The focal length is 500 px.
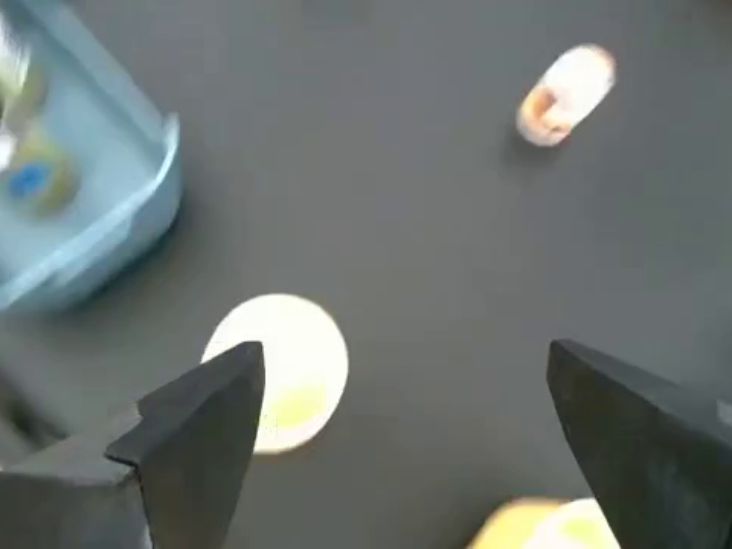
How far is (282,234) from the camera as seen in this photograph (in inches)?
13.50

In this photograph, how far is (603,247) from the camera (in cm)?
37.7

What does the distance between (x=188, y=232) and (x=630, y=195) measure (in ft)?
1.099

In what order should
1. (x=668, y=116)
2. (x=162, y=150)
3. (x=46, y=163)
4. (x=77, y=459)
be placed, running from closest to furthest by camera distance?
(x=77, y=459) < (x=46, y=163) < (x=162, y=150) < (x=668, y=116)

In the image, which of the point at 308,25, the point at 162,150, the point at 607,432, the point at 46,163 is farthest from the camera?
the point at 308,25

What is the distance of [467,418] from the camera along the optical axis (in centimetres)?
33.1

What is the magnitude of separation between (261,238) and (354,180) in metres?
0.080

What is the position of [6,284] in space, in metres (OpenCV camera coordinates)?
(-0.222, 0.006, 0.297)

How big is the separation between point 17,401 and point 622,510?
333 mm

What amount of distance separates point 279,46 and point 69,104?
156 mm

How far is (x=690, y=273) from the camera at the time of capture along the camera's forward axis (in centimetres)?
38.3

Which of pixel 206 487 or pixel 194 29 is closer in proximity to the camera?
pixel 206 487

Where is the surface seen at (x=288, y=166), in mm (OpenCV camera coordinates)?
(-56, -77, 355)

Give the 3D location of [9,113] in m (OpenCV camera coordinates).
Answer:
(-0.186, -0.084, 0.252)

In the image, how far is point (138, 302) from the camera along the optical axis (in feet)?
1.040

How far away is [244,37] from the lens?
374 mm

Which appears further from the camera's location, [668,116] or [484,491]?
[668,116]

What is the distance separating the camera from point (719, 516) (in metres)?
0.062

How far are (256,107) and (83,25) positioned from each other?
0.142 meters

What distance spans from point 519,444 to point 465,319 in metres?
0.091

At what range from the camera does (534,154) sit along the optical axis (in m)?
0.387

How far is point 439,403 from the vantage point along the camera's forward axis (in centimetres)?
33.1

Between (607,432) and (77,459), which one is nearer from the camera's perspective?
(77,459)
